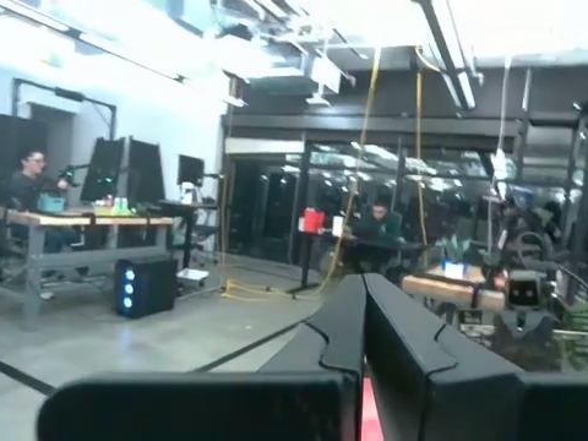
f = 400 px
What's the camera's distance to the table at (457,292) (feet)?
Answer:
Around 6.0 ft.
What's the camera's distance to pixel (262,53) (feet)?
Answer:
Around 15.5 ft.
What's the camera's distance to pixel (260,332) (feet)?
Answer:
Around 11.4 ft.
What's the camera's distance to pixel (18,310) (feet)?
Answer:
Around 11.6 ft.
What's the camera's distance to pixel (521,67) (feet)?
Answer:
Around 13.6 ft.
What's the camera's distance to pixel (533,105) (feet)?
Answer:
Around 13.4 ft.
